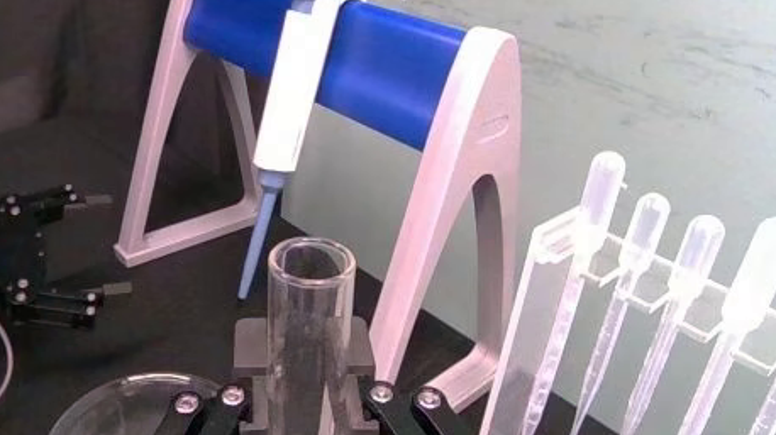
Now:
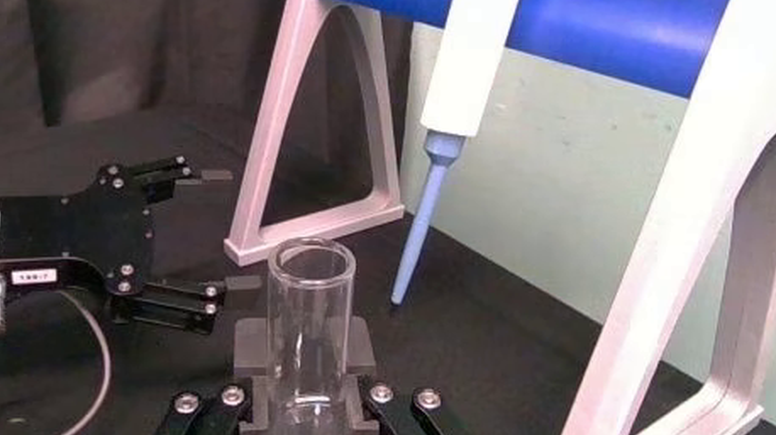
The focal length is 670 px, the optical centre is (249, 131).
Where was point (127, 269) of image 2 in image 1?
[23, 283]
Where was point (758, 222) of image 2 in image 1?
[489, 232]
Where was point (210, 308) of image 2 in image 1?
[90, 311]
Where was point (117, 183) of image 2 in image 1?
[15, 211]
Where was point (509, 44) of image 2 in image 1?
[318, 102]
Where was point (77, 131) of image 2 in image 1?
out of view
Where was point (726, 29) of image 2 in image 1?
[441, 110]
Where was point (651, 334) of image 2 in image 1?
[401, 317]
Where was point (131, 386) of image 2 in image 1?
[32, 374]
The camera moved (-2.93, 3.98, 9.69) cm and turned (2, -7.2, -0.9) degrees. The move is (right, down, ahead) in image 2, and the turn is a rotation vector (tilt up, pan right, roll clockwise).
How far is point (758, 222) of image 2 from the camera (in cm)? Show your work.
Same point in image 1: (489, 232)
Lens distortion: small
Without the rotation = (489, 232) rotated by (-2, 7.2, 0.9) degrees = (589, 267)
Disparity in x = 589 - 758 = -169 px
Pixels from centre = 589 - 249 = 340 px
Depth = (focal length * move right - pixels from centre * move ahead) / disparity = (670 * (-2.93) - 340 * 9.69) / (-169) = (-1963.1 - 3294.6) / (-169) = -5257.7 / (-169) = 31.1 cm
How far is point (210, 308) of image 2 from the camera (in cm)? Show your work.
Same point in image 1: (90, 311)
Lens distortion: small
Without the rotation = (90, 311) rotated by (-2, 7.2, 0.9) degrees = (173, 330)
Disparity in x = 173 - 210 = -37 px
Pixels from centre = 173 - 249 = -76 px
Depth = (focal length * move right - pixels from centre * move ahead) / disparity = (670 * (-2.93) - (-76) * 9.69) / (-37) = (-1963.1 - (-736.44)) / (-37) = -1226.66 / (-37) = 33.2 cm
